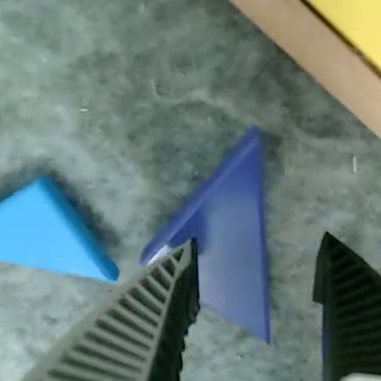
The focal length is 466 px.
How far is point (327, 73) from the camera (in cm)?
10.7
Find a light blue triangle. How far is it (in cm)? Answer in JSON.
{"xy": [29, 238], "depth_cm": 12.6}
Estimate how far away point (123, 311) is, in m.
0.095
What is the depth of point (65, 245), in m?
0.126
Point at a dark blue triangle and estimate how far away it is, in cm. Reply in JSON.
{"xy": [227, 240], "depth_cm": 13.0}
